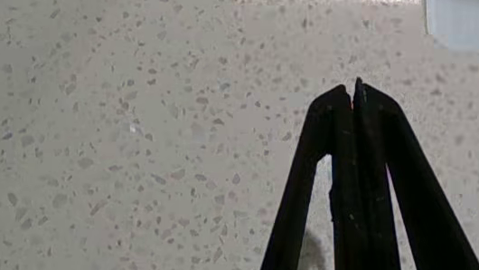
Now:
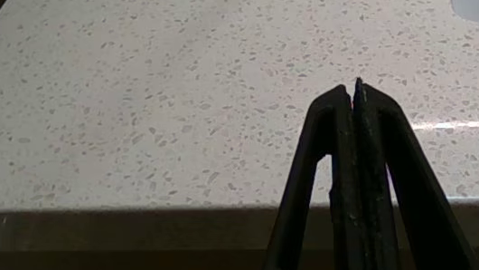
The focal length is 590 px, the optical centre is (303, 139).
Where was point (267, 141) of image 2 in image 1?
[169, 234]
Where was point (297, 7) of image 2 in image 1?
out of view
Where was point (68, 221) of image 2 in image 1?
out of view
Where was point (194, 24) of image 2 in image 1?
[73, 2]
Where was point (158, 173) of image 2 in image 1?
out of view
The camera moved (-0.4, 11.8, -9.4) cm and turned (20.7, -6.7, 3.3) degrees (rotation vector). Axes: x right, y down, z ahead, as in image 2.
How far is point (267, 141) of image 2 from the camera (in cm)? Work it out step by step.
Same point in image 1: (169, 234)
Lens distortion: small
With the camera's turn undone = (169, 234) rotated by (-20.7, 6.7, -3.3) degrees = (240, 480)
Shift in y = 480 − 141 = 339 px
Pixels from centre = 480 − 139 = 341 px
Depth = (focal length × move down − pixels from centre × move ahead) / shift = (590 × 11.8 − 341 × (-9.4)) / 339 = (6962 − (-3205.4)) / 339 = 10167.4 / 339 = 30.0 cm
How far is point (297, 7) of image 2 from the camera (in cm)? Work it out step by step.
Same point in image 1: out of view, so can't triangulate
Depth by eye ≈ 37.7 cm
